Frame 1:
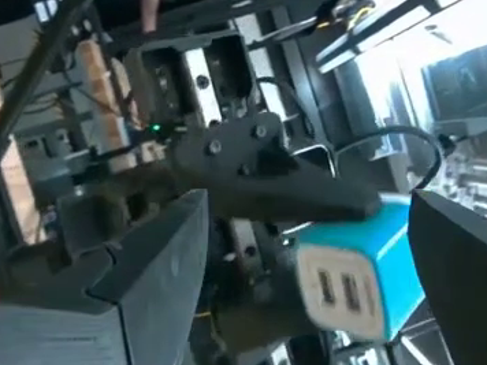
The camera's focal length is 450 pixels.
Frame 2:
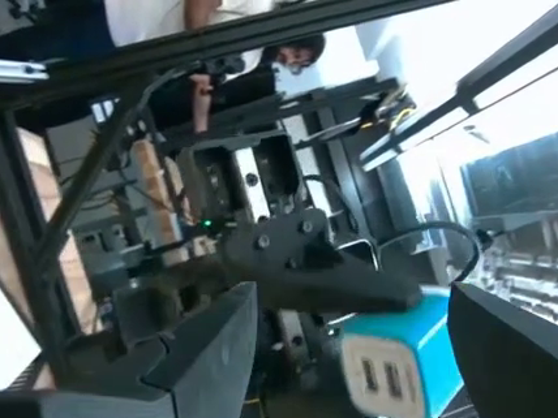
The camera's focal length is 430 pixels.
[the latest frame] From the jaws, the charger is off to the right as seen in the photo.
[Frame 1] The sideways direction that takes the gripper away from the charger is left.
